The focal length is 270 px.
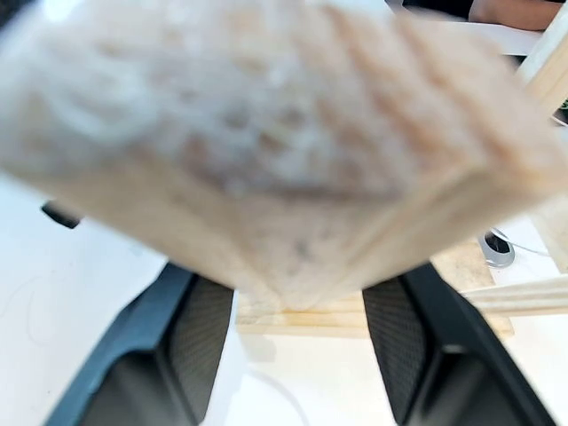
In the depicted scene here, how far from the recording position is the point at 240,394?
20.1 cm

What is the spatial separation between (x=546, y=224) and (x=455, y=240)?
1.158 ft

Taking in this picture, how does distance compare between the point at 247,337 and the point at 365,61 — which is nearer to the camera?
the point at 365,61

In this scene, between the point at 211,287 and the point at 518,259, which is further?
the point at 518,259

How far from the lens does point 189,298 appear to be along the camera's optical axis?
62mm

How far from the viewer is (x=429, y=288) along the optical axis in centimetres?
6.4

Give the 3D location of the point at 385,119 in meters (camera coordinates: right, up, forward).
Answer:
(0.019, 0.020, 0.051)

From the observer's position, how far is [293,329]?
22.8 cm

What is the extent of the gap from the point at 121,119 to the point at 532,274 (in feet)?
1.182

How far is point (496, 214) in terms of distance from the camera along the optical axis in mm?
57

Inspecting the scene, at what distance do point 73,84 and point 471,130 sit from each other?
77 mm

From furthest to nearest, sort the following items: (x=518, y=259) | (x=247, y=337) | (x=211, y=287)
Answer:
(x=518, y=259) → (x=247, y=337) → (x=211, y=287)

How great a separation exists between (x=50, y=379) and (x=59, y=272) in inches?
3.50

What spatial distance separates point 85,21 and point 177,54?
2.0 cm

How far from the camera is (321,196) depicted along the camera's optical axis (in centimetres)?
4.9

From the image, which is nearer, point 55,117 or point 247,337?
point 55,117

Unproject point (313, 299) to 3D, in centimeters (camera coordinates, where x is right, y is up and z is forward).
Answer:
(0.8, -2.2, 8.1)

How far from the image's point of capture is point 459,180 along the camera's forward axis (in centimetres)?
5.0

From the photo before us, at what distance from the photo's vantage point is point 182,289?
2.47 inches

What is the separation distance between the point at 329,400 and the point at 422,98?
0.216 metres

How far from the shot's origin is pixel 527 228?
0.300m

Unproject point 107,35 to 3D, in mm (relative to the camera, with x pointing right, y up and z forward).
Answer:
(-35, 37, 52)

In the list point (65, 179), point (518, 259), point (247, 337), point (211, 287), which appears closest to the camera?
point (65, 179)
